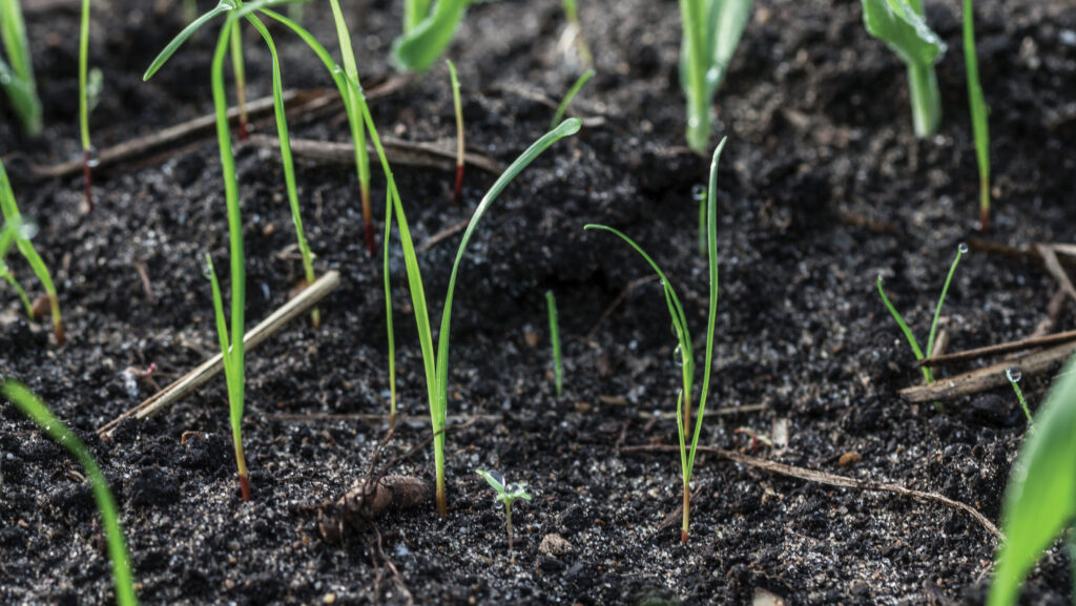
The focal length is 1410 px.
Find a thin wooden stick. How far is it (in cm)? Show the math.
Position in the image: (827, 480)
Opposite edges: (624, 447), (1001, 535)
Span in pixels = √((1001 − 624)² + (535 − 447)²) = 387 px
True span ≈ 6.3 cm
Depth = focal length × true span / span in pixels = 1410 × 6.3 / 387 = 23.0 cm
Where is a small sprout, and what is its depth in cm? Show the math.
Position in the image: (936, 314)
Opposite edges: (924, 379), (960, 243)
Span in pixels = √((960 − 924)² + (379 − 243)²) = 141 px
True span ≈ 2.4 cm
Depth = focal length × true span / span in pixels = 1410 × 2.4 / 141 = 24.0 cm
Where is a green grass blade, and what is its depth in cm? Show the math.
Position in the image: (942, 298)
Opposite edges: (927, 355), (960, 244)
Span in pixels = √((960 − 927)² + (355 − 244)²) = 116 px
True span ≈ 1.9 cm
Depth = focal length × true span / span in pixels = 1410 × 1.9 / 116 = 23.1 cm
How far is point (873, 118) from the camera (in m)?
0.307
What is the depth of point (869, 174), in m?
0.298
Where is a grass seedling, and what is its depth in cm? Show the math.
Position in the image: (684, 333)
Opposite edges: (684, 543), (723, 139)
Span in pixels = √((723 − 684)² + (543 − 139)²) = 406 px
True span ≈ 6.3 cm
Depth = focal length × true span / span in pixels = 1410 × 6.3 / 406 = 21.9 cm
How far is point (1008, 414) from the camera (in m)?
0.233
